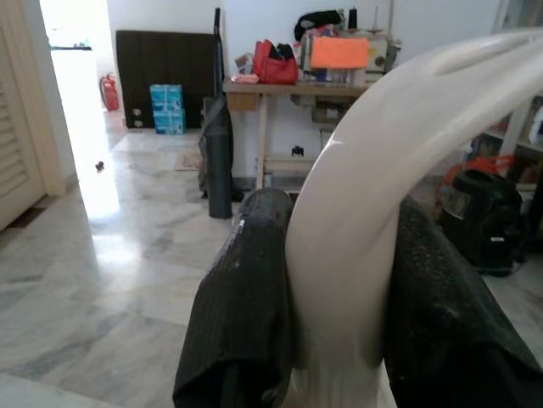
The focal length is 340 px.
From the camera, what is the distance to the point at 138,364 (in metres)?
0.984

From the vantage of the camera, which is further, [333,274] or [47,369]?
[47,369]

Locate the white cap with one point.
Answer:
(382, 153)

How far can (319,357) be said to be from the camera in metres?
0.068

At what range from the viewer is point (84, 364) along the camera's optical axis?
0.978 meters

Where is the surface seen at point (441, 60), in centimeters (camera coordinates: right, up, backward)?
(3.3, 2.7, -6.7)

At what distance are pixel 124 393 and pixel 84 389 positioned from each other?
109 mm

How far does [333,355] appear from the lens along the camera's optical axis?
67mm

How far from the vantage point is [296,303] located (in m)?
0.065

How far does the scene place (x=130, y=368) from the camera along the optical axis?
97.2 centimetres

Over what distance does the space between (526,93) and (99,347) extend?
121.5cm

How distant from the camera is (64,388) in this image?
91.3cm

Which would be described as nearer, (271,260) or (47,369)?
(271,260)

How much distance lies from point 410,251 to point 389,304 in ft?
0.035

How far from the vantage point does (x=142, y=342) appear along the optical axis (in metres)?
1.054

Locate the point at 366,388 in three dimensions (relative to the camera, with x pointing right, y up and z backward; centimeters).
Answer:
(2.0, -4.0, -7.3)
